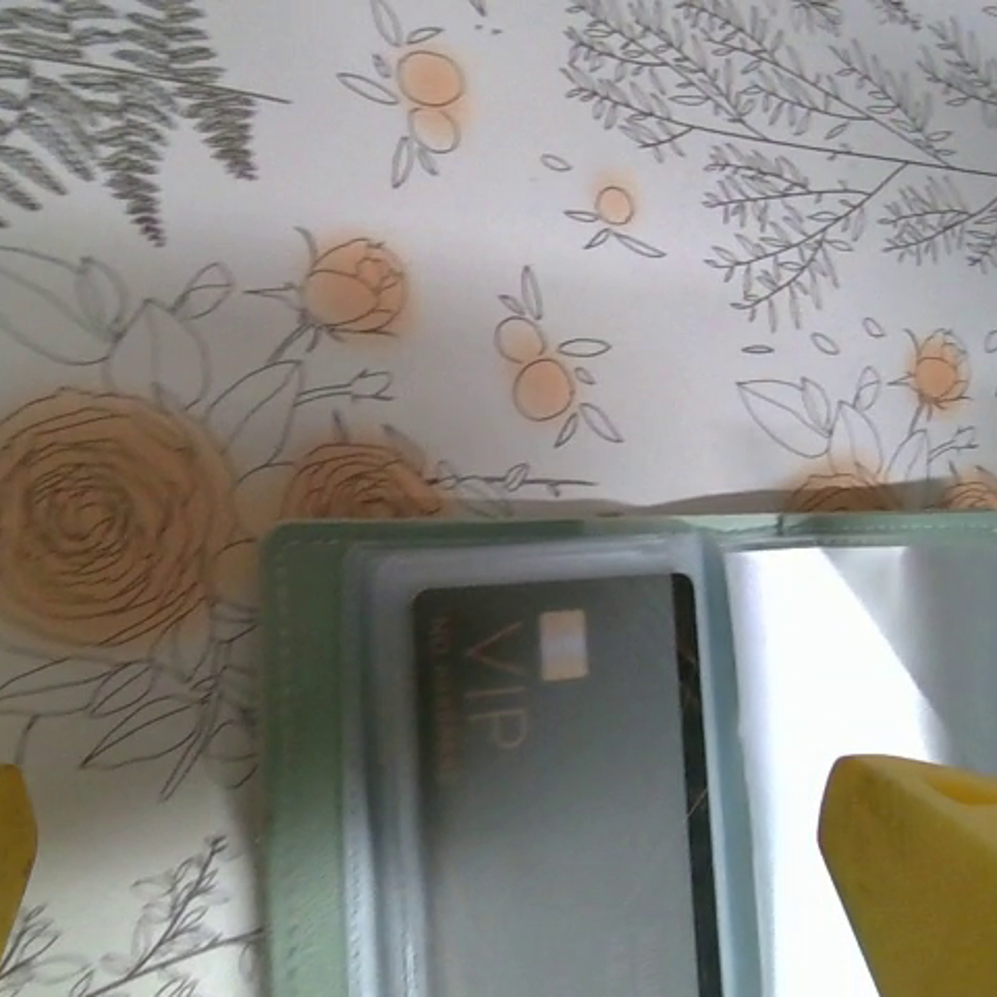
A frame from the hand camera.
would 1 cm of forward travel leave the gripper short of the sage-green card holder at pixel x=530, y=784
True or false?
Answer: True.
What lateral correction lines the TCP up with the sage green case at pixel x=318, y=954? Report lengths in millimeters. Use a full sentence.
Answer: Lining my fingers up with the sage green case at pixel x=318, y=954 takes a sideways move of 17 mm left.
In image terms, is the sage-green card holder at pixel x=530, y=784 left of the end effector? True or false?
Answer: False.
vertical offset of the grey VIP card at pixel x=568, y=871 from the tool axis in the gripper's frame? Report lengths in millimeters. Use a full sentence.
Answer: The TCP, moving up or down in the end effector's frame to center on the grey VIP card at pixel x=568, y=871, needs to go 39 mm down.
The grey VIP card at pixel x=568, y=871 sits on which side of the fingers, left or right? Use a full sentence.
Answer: The grey VIP card at pixel x=568, y=871 is positioned to the gripper's right.
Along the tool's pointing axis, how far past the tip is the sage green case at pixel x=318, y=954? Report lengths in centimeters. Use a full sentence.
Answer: For the fingertips to be even with the sage green case at pixel x=318, y=954, the arm must advance 1.1 cm.
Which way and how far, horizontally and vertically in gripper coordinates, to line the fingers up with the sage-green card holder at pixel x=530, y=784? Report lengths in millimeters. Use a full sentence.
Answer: The in-plane displacement from the gripper axis to the sage-green card holder at pixel x=530, y=784 amounts to 17 mm right and 28 mm down.
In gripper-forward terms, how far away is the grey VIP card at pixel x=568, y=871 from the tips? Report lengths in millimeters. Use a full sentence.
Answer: Measured along the approach axis, the fingertips are short of the grey VIP card at pixel x=568, y=871 by 22 mm.
